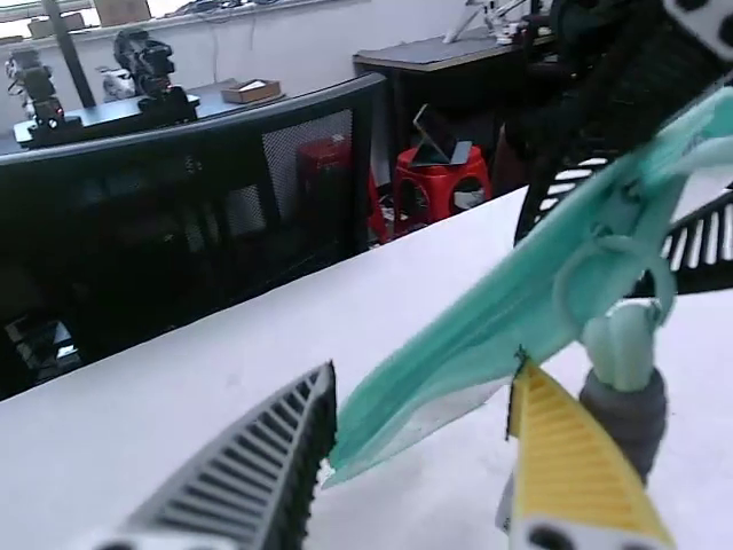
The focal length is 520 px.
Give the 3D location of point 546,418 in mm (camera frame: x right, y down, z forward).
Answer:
(38, 30, 109)

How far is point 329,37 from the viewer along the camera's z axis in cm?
209.6

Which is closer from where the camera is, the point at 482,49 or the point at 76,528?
the point at 76,528

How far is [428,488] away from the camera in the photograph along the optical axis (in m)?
0.32

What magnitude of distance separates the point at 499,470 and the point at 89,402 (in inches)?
13.50

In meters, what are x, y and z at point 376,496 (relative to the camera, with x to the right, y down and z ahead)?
(0.006, 0.138, 0.325)

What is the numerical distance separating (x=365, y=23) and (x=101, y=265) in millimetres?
1870

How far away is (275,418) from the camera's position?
10.9cm

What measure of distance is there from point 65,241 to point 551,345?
0.58 metres

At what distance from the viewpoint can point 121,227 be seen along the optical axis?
0.60 m

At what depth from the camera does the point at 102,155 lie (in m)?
0.52

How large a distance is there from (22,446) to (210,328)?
0.18m

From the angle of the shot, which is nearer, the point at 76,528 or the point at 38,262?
the point at 76,528

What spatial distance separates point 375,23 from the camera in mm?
2170

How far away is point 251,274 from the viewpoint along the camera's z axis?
729 mm

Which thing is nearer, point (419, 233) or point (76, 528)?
point (76, 528)

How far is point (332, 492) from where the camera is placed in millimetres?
332
